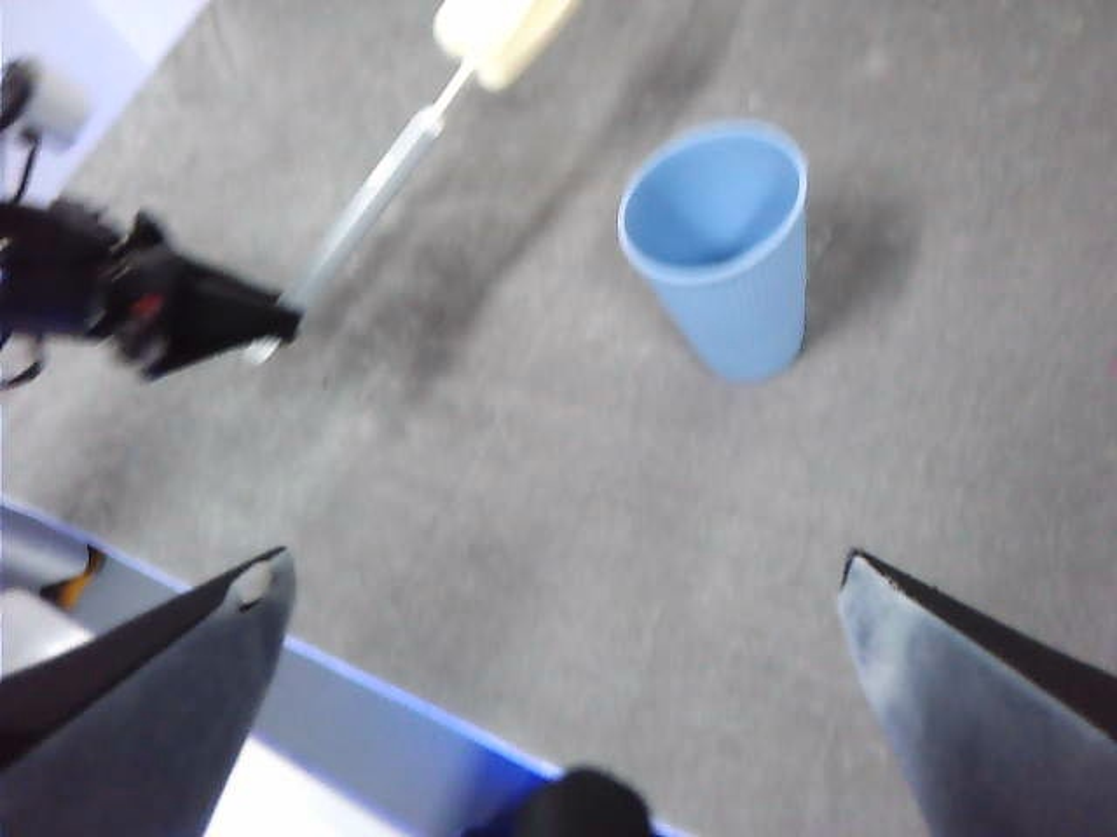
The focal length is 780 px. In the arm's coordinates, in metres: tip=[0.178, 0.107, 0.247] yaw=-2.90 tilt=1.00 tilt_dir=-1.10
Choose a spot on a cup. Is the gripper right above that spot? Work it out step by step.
Cup: pixel (711, 222)
Where the gripper would land: (760, 790)
Error right in the image ~ 0.017 m (measured parallel to the ground, though from here the point appears left of the landing spot)
Error up in the image ~ 0.249 m
Image right, in the arm's axes = (cos(yaw), sin(yaw)) = (cos(-2.90), sin(-2.90)) = (-0.971, -0.239)
Image up, in the arm's axes = (-sin(yaw), cos(yaw)) = (0.239, -0.971)
Move = error right * image right + error up * image up = 0.017 * (-0.971, -0.239) + 0.249 * (0.239, -0.971) = (0.043, -0.246) m
Target = tip + move = (0.178, 0.107) + (0.043, -0.246) = (0.221, -0.139) m
Distance to move = sqrt(0.043**2 + (-0.246)**2) = 0.250 m
Lined up (within 0.02 m)? 0.250 >= 0.02, so no
